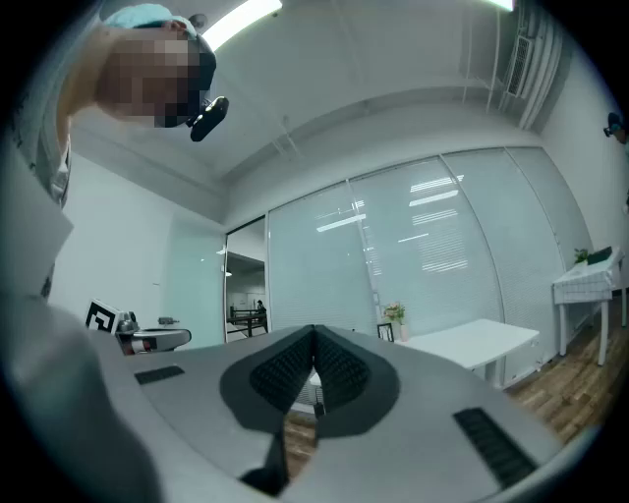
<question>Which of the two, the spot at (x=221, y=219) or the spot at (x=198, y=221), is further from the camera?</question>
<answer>spot at (x=221, y=219)</answer>
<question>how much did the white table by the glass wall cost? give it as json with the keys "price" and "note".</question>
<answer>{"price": null, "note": "can't tell the price from a photo"}</answer>
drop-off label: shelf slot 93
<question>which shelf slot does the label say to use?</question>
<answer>it says shelf slot 93.</answer>
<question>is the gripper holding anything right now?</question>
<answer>no, there's nothing held between its black jaws.</answer>
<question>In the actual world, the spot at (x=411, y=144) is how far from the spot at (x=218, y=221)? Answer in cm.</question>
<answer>297</answer>
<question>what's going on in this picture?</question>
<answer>it's a fisheye view from a gripper in a bright room with frosted glass panels, white tables, a wood-look floor and a person with a blurred face leaning in at the upper left.</answer>
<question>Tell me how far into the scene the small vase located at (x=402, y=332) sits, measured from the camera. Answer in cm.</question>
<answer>89</answer>
